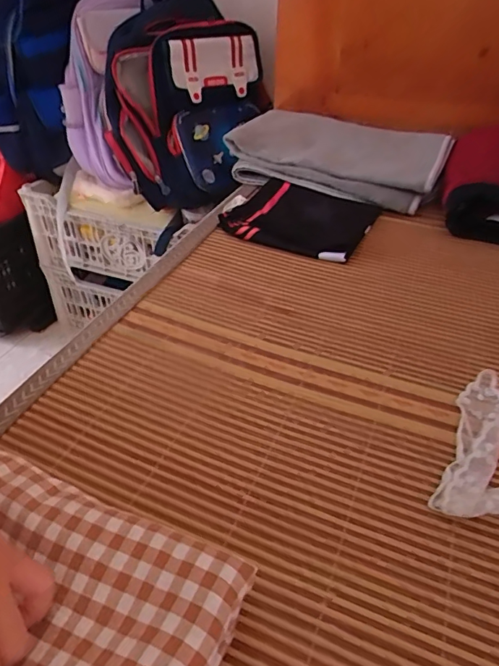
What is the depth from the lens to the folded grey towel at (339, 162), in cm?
81.1
